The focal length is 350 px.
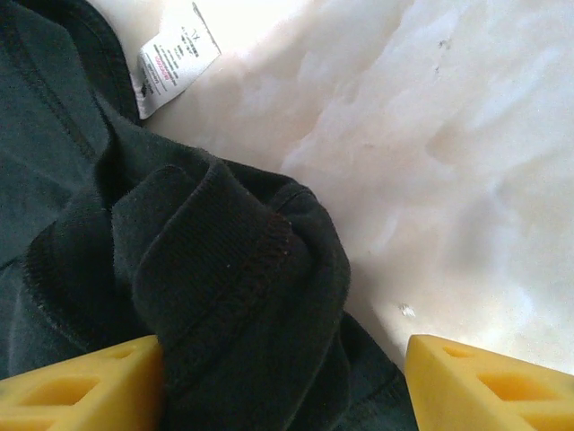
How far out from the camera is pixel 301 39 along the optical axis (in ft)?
0.440

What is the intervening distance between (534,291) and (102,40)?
0.206 m

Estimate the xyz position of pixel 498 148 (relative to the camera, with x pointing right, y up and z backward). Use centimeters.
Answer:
(6.5, 2.2, -10.8)

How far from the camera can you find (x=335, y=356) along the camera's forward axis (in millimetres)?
106

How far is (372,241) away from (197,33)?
0.118 metres

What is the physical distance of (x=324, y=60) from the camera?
13.1 centimetres

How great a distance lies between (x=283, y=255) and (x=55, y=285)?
0.070 m

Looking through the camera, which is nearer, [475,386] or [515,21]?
[475,386]

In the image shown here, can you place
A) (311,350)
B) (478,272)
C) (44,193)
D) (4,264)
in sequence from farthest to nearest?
(4,264)
(44,193)
(478,272)
(311,350)

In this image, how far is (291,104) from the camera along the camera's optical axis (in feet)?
0.451

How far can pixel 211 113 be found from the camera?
0.155m

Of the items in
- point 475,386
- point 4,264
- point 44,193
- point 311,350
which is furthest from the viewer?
point 4,264

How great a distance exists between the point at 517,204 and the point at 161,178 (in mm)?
104

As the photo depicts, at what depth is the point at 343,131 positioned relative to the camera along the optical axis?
129 millimetres

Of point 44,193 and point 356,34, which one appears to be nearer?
point 356,34

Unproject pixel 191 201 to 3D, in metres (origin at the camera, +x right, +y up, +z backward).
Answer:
(-0.024, 0.004, -0.087)

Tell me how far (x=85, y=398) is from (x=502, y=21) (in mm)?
142

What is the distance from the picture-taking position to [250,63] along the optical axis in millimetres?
144

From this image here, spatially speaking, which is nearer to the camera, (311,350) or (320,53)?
(311,350)

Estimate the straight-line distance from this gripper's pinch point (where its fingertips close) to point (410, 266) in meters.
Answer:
0.054

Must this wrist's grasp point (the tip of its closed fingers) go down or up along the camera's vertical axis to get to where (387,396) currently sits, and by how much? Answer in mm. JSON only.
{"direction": "down", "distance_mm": 24}

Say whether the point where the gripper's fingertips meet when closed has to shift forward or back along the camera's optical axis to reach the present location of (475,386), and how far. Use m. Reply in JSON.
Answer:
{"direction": "back", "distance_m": 0.029}

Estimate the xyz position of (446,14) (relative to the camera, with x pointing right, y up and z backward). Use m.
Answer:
(0.051, 0.065, -0.112)

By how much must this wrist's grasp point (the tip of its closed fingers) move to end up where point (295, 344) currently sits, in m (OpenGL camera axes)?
(0.001, 0.005, 0.007)

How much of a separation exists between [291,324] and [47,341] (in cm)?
7.1

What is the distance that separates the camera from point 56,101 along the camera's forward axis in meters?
0.142

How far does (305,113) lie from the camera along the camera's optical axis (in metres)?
0.135
